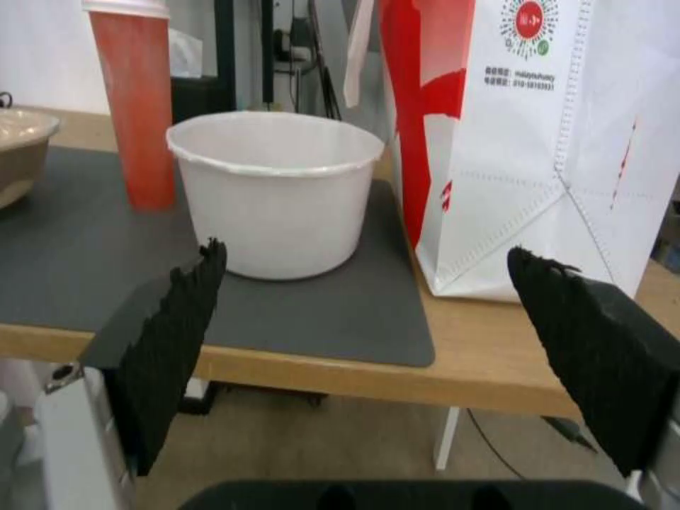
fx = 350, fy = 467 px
please estimate depth for the spot at (x=66, y=268)
(in millimeters) Format: JSON

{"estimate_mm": 350}

Which is further into the scene, the red drink cup located at (x=134, y=107) or the red-and-white takeout bag located at (x=538, y=142)? Format: JSON

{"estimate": "red drink cup"}

At what distance from the camera does the white round bowl located at (x=275, y=192) appear? (in millimeters) Format: JSON

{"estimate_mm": 293}

At what distance from the camera does the spot at (x=294, y=307) appear? (in millimeters) Format: JSON

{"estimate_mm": 317}

please estimate depth for the spot at (x=60, y=428)
(in millimeters) Format: JSON

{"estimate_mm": 63}

